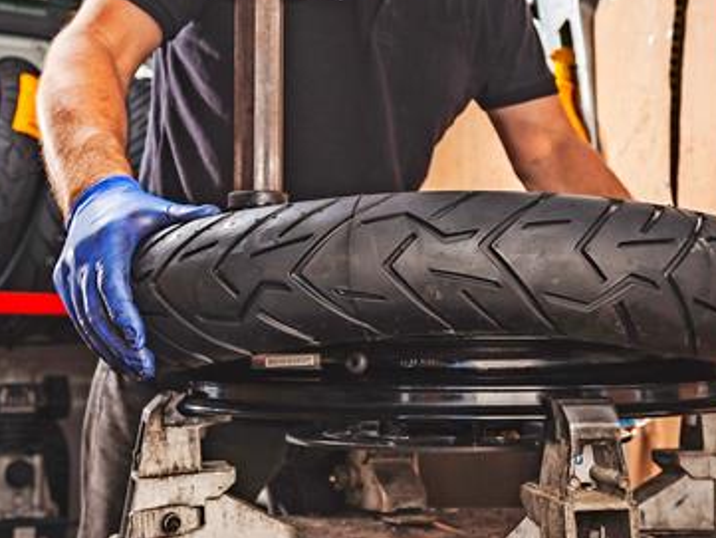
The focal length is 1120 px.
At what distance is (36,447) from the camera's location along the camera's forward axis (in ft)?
10.3

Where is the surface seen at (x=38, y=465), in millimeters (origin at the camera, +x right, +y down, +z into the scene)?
(-866, 529, 3091)

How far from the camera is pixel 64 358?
353 cm

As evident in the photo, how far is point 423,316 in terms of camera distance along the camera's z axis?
68 centimetres

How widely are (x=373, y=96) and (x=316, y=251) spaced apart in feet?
2.61

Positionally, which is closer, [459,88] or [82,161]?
[82,161]

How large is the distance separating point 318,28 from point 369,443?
0.69 meters

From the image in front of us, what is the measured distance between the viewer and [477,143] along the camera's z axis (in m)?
2.79

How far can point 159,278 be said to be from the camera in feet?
2.57

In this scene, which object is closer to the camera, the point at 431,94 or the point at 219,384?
the point at 219,384

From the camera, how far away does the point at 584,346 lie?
2.58ft

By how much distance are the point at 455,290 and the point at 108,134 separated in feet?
1.81

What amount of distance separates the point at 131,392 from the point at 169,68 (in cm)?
42

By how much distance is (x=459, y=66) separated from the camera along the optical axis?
62.9 inches

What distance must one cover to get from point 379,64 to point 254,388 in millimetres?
719

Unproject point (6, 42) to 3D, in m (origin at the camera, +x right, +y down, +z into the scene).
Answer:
(-1.12, -0.72, 3.55)

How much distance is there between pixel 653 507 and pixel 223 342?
1.40ft

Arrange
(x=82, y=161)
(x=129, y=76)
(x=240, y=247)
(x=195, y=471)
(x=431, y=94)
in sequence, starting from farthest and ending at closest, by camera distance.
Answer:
(x=431, y=94) → (x=129, y=76) → (x=82, y=161) → (x=195, y=471) → (x=240, y=247)

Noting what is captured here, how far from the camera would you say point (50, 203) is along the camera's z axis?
3.07m

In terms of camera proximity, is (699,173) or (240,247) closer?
(240,247)

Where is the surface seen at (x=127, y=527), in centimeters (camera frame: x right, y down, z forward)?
(-17, 19, 83)

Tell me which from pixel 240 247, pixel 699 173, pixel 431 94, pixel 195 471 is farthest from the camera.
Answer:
pixel 699 173

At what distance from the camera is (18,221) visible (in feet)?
9.79
